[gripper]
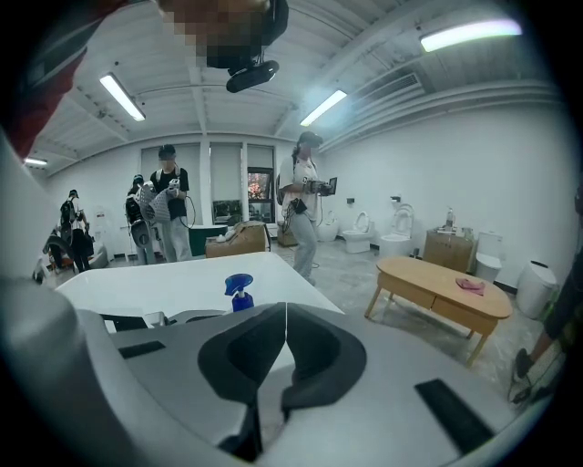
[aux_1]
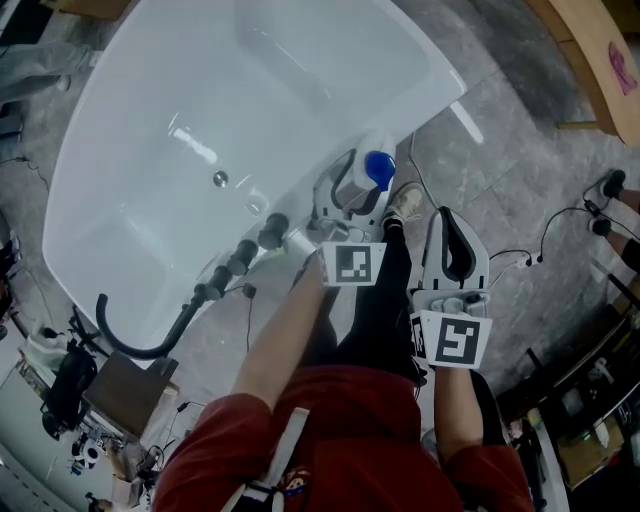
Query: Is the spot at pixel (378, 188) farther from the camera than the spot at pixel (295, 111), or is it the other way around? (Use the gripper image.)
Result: The spot at pixel (378, 188)
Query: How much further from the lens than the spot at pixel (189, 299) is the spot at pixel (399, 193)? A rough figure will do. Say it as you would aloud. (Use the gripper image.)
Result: One hundred sixty-one centimetres
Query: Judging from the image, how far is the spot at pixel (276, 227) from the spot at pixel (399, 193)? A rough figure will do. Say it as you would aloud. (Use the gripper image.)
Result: Two hundred eighty-eight centimetres
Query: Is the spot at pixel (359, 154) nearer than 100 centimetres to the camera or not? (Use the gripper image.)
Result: No
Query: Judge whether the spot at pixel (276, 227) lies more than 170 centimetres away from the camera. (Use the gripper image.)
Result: Yes
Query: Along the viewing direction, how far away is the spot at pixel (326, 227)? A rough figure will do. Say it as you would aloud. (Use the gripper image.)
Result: Three hundred twenty-two centimetres
